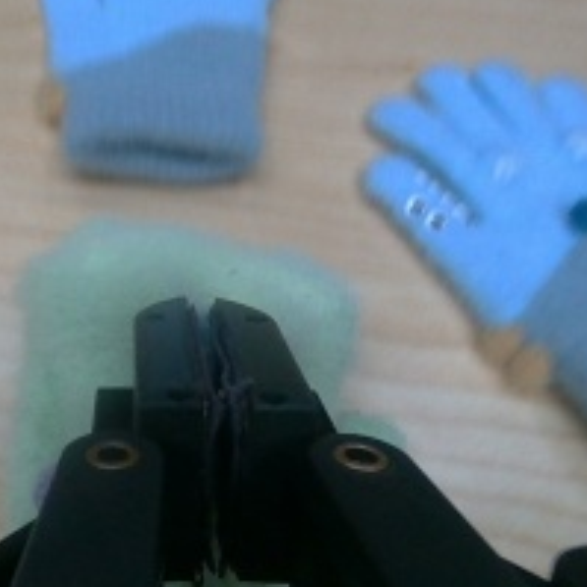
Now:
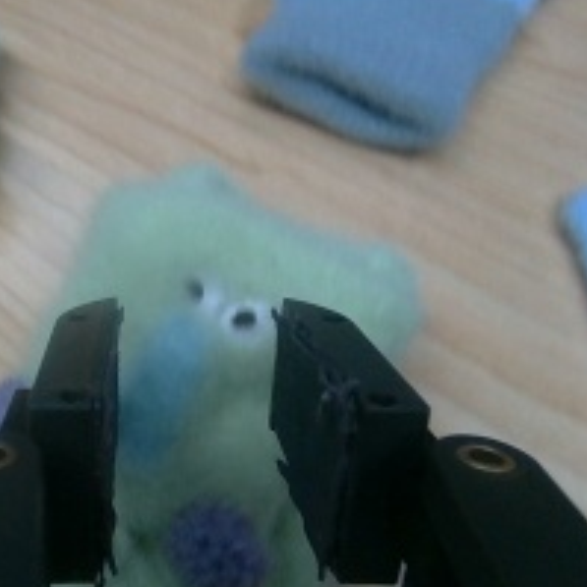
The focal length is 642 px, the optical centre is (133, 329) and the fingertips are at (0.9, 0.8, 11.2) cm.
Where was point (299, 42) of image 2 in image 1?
[111, 119]
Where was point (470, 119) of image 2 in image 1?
[264, 134]
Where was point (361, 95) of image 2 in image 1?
[179, 148]
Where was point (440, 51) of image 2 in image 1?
[224, 88]
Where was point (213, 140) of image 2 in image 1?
[67, 228]
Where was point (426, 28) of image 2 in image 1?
[201, 70]
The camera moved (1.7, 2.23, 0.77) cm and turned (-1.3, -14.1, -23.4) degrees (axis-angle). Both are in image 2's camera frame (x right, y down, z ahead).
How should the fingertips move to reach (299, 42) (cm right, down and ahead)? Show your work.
Match in image 1: (111, 119)
Lens distortion: small
Without the rotation = (111, 119) rotated by (1.3, 14.1, 23.4) degrees = (361, 136)
Parallax in y = 136 - 42 = 94 px
Pixels from centre = 136 - 329 = -193 px
Depth = (focal length × move down - pixels from centre × move ahead) / parallax = (642 × 2.23 - (-193) × 0.77) / 94 = (1431.66 - (-148.61)) / 94 = 1580.27 / 94 = 16.8 cm
Right of the camera = (x - centre x) × depth / focal length = (299 - 133) × 16.8 / 642 = 4.3 cm
Down from the camera = (y - centre y) × depth / focal length = (42 - 329) × 16.8 / 642 = -7.5 cm
From the fingertips = (right, down, depth) - fingertips = (4.3, -7.5, 16.8) - (0.9, 0.8, 11.2) = (3.4, -8.3, 5.6) cm
Between the fingers? no
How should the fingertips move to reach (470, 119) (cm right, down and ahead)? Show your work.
Match in image 1: (264, 134)
Lens distortion: small
Without the rotation = (264, 134) rotated by (1.3, 14.1, 23.4) degrees = (519, 207)
Parallax in y = 207 - 119 = 88 px
Pixels from centre = 207 - 329 = -122 px
Depth = (focal length × move down - pixels from centre × move ahead) / parallax = (642 × 2.23 - (-122) × 0.77) / 88 = (1431.66 - (-93.94)) / 88 = 1525.6 / 88 = 17.3 cm
Right of the camera = (x - centre x) × depth / focal length = (470 - 133) × 17.3 / 642 = 9.1 cm
Down from the camera = (y - centre y) × depth / focal length = (119 - 329) × 17.3 / 642 = -5.7 cm
From the fingertips = (right, down, depth) - fingertips = (9.1, -5.7, 17.3) - (0.9, 0.8, 11.2) = (8.2, -6.5, 6.1) cm
Between the fingers? no
